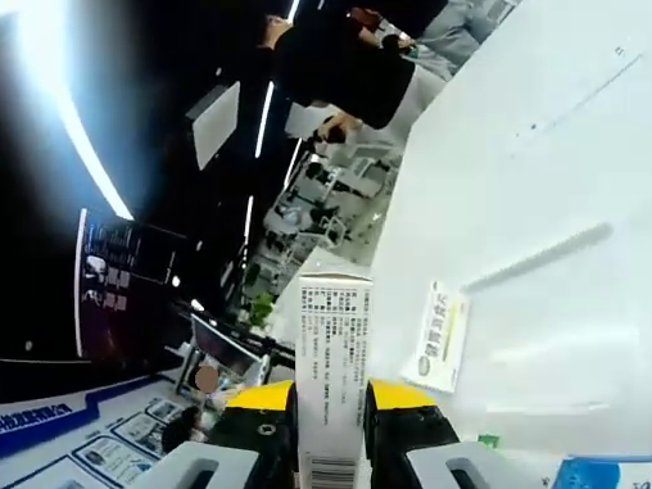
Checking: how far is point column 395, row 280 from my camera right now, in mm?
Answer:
527
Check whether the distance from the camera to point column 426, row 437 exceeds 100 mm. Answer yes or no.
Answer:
No.
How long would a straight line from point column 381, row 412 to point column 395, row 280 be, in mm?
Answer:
467
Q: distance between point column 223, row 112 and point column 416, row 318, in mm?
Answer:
3446
